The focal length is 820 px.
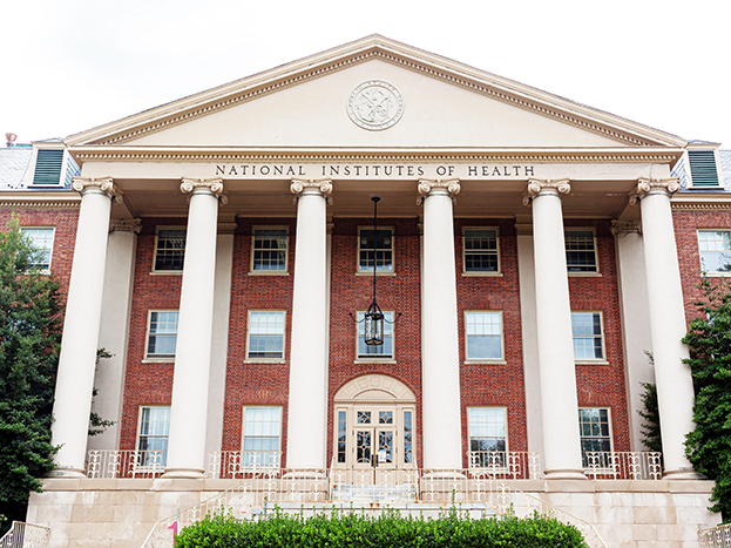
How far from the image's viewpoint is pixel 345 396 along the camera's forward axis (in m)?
30.4

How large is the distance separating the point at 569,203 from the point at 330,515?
15651 mm

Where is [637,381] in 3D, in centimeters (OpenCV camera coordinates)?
(999, 396, 3008)

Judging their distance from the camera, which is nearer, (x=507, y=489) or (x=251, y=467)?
(x=507, y=489)

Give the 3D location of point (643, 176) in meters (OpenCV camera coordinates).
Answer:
(9.54, -3.34, 28.13)

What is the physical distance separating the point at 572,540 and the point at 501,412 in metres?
11.5

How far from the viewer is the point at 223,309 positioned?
31.2 m

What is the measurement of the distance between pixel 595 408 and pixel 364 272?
10.1 metres

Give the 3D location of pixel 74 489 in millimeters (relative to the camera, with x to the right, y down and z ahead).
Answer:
(-8637, 6408, 24516)

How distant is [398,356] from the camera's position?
30879 millimetres

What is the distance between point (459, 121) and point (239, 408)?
13.0m

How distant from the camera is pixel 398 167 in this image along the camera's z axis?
28.1m

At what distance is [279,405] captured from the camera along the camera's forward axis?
30.3 metres

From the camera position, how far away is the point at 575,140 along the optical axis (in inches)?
1117

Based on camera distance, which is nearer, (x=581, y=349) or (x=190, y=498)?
(x=190, y=498)

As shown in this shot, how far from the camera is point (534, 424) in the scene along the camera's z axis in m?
29.9

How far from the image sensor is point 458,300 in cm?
3151

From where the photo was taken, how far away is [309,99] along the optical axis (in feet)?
94.3

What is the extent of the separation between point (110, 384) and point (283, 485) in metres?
9.09

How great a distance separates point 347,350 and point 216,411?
5.31m

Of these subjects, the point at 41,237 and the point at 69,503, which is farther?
the point at 41,237
